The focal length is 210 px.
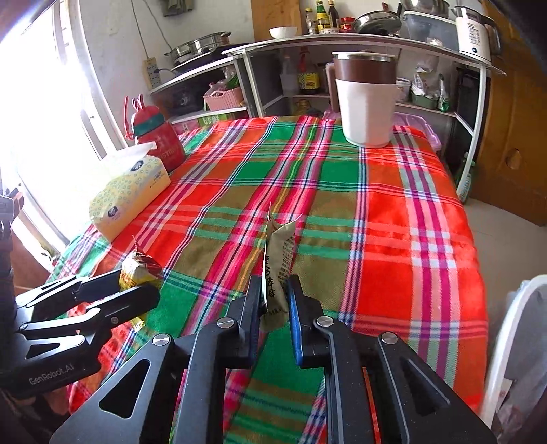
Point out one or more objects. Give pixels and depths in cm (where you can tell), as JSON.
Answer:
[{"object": "white bin", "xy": [513, 342]}, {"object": "long olive-green sachet wrapper", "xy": [279, 260], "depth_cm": 11.8}]

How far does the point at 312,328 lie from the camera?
76 mm

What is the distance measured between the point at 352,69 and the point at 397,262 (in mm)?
223

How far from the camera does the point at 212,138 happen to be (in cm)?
37.5

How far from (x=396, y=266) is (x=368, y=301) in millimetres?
36

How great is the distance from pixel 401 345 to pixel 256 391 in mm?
91

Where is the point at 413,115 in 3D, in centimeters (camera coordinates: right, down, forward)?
(70.8, -57.2, 76.2)

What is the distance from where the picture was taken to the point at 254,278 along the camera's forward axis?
11.3 cm

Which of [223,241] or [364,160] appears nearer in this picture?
[223,241]

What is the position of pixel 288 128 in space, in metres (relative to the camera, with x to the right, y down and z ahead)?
(0.029, -0.173, 0.329)

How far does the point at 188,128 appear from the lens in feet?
3.758

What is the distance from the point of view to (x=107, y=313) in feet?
0.279

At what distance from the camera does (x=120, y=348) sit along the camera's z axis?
0.129 meters

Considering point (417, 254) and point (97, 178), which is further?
point (97, 178)

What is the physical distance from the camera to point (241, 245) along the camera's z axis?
0.183 m

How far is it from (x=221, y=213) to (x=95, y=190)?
0.211 metres

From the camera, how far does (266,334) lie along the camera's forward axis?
127 mm

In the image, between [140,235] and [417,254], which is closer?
[417,254]
